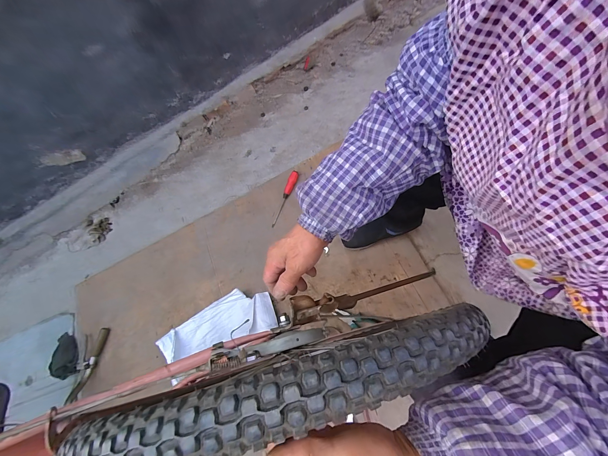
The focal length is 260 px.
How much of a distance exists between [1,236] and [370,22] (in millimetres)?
1977

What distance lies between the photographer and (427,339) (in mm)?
201

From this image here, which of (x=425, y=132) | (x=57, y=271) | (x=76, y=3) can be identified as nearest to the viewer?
(x=425, y=132)

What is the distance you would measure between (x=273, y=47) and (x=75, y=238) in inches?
48.35

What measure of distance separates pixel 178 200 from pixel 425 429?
1.17 metres

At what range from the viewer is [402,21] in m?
1.14

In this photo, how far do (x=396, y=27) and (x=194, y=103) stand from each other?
37.01 inches

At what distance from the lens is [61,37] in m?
0.82

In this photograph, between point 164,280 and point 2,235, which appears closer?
point 164,280

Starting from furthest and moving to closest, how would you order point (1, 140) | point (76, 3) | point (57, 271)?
point (57, 271)
point (1, 140)
point (76, 3)

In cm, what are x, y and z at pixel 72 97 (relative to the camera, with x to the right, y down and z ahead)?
(-84.5, -47.6, 95.8)

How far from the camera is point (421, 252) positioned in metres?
0.82

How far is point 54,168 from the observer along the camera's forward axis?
1.12 metres

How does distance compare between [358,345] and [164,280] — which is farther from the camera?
[164,280]

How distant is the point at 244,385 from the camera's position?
17.2 centimetres

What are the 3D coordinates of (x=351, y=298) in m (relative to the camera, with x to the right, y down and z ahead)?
(0.079, 0.116, 0.434)

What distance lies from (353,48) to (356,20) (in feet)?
0.40

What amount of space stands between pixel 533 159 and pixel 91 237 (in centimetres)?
148.6

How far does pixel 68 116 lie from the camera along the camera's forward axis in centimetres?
99.9

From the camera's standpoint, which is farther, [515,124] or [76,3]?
[76,3]

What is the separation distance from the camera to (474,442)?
19.4 cm

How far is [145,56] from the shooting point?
929 millimetres

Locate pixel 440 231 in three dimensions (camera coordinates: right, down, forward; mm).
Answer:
(434, 12, 835)
